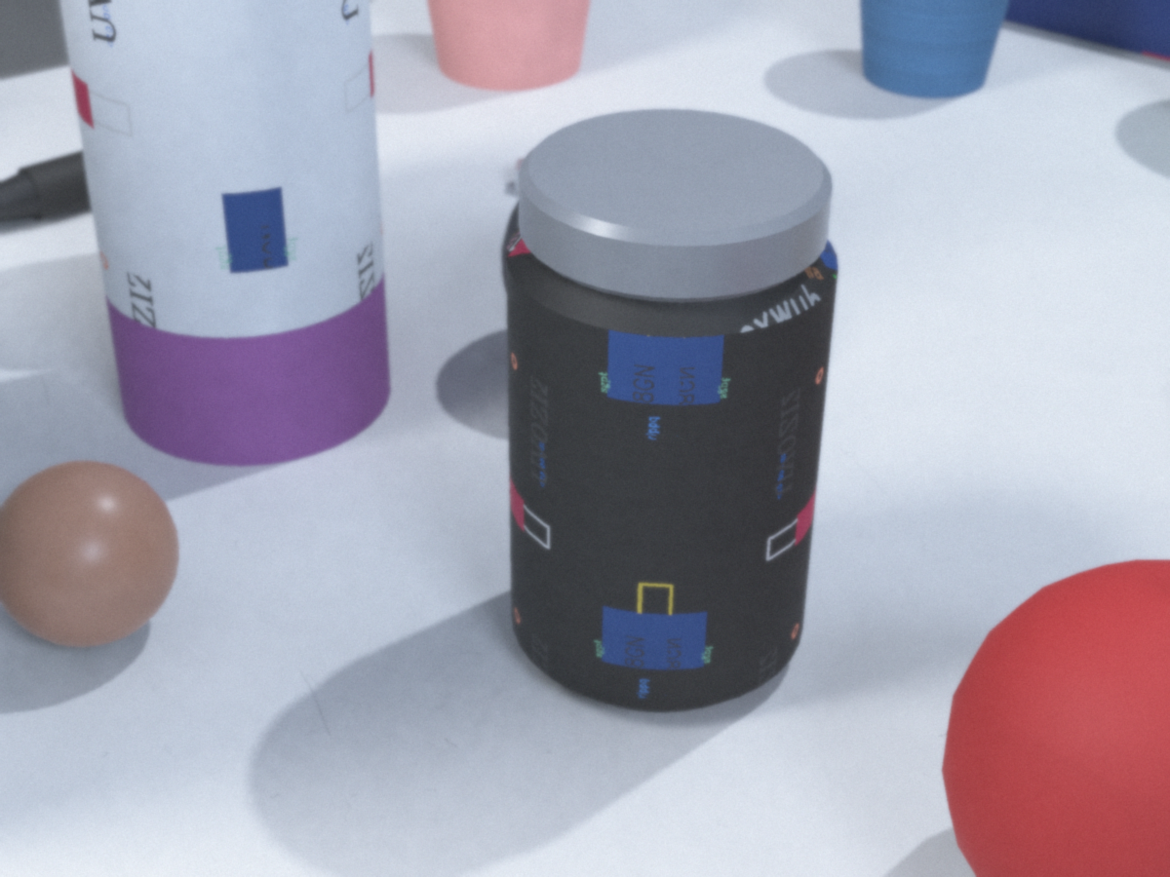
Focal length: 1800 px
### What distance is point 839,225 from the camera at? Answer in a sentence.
That's 61 centimetres.

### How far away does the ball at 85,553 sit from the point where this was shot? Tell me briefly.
Approximately 39 centimetres.

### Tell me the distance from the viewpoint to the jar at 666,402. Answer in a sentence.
I'd say 35 centimetres.

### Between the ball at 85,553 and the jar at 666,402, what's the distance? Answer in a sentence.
It's about 14 centimetres.

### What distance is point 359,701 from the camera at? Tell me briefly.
Depth: 40 centimetres.

